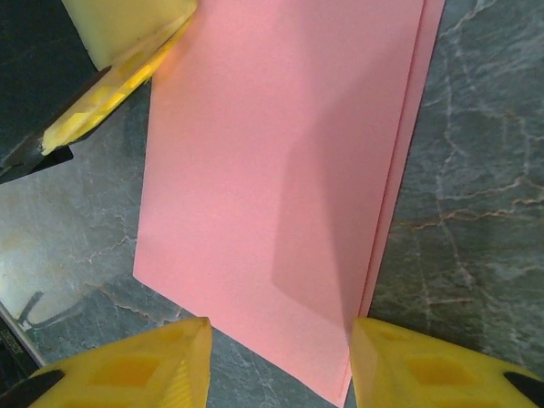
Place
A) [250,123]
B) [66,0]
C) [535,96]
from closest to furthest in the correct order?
[535,96], [66,0], [250,123]

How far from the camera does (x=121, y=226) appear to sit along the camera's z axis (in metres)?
0.17

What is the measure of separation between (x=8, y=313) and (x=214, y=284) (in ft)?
1.09

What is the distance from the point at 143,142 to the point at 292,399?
0.11 m

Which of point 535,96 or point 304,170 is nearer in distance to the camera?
point 535,96

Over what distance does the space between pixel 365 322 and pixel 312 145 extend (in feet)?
0.15

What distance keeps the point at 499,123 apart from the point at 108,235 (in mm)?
171

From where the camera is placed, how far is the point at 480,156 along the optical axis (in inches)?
2.69

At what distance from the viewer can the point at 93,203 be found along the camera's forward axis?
185 millimetres

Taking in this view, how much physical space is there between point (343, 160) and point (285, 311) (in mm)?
50

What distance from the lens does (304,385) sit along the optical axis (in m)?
0.11

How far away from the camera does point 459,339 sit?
0.252 feet

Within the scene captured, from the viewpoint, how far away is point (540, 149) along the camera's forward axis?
2.44 inches

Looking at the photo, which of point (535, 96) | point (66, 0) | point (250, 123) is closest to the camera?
point (535, 96)

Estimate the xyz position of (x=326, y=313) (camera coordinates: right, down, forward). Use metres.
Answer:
(0.015, 0.031, 0.099)

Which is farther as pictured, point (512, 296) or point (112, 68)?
point (112, 68)

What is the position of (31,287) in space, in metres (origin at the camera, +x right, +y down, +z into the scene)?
(-0.190, 0.066, 0.285)

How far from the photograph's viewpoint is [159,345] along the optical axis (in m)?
0.07

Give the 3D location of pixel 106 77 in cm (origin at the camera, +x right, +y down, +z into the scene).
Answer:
(-4.4, -3.3, 9.4)

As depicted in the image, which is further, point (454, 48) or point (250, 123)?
point (250, 123)

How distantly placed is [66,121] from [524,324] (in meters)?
0.12

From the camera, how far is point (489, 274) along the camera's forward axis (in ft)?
0.23

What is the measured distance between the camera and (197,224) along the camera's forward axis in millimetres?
130
